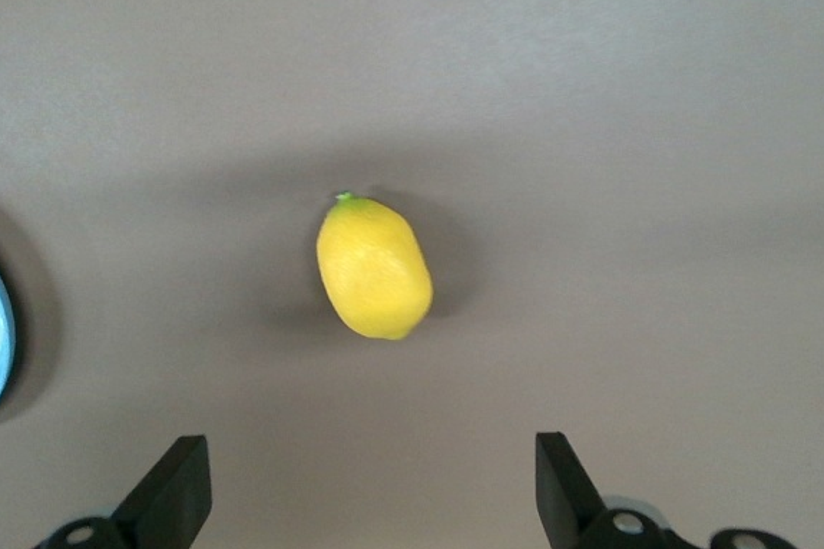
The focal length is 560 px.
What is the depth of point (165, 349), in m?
0.384
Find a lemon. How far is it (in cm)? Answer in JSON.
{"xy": [376, 278], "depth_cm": 30.8}
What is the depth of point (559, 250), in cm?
35.2
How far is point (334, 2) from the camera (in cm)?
32.0
